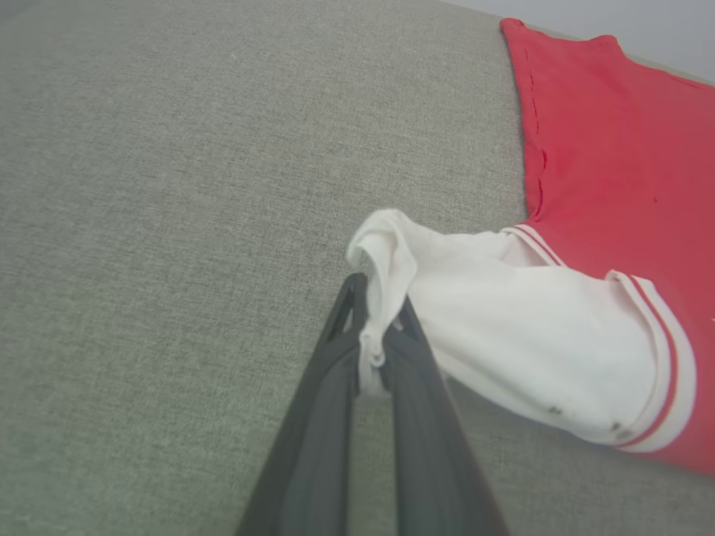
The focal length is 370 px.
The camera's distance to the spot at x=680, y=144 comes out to 23.3 centimeters.
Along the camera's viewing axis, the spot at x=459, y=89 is 24.0 centimeters out.
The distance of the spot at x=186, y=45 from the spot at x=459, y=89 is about 18.4 centimeters.
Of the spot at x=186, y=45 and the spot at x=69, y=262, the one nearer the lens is the spot at x=69, y=262.
